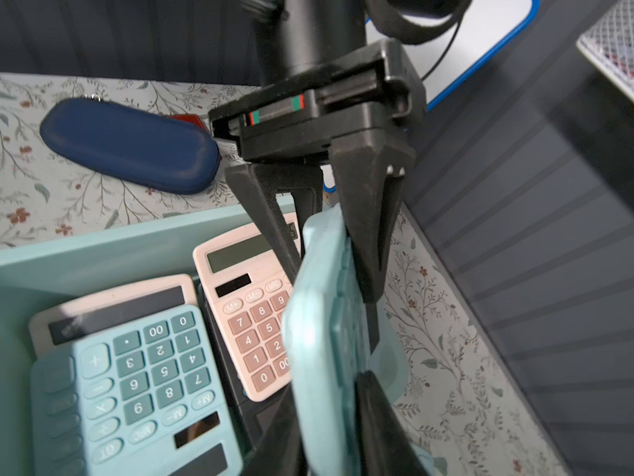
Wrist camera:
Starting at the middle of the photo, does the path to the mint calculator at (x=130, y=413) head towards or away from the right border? away from
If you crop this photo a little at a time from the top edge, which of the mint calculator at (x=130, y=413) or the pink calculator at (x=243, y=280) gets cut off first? the pink calculator
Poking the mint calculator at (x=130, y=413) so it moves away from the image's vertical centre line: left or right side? right
